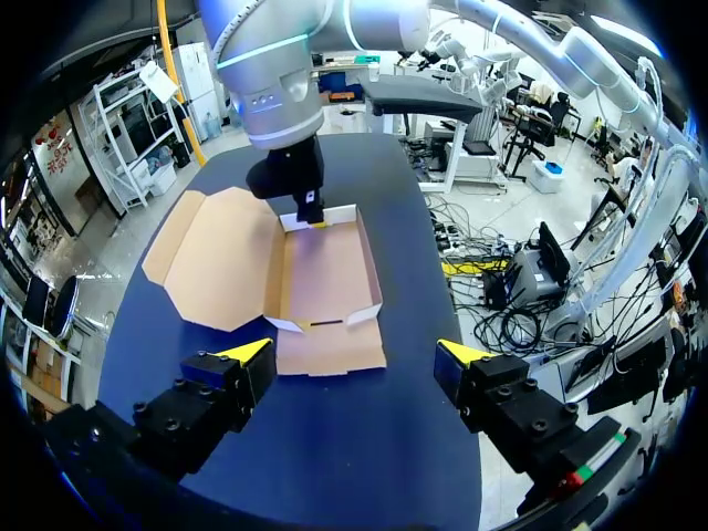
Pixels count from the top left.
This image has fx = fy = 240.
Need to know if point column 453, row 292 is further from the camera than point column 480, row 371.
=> yes
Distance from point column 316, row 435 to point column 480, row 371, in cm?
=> 24
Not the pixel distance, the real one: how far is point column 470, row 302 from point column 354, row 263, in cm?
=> 88
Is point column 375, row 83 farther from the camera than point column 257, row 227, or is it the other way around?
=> point column 375, row 83
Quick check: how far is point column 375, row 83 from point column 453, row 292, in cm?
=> 155
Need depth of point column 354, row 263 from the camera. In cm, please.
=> 36
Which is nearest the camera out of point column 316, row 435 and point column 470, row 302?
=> point column 316, row 435
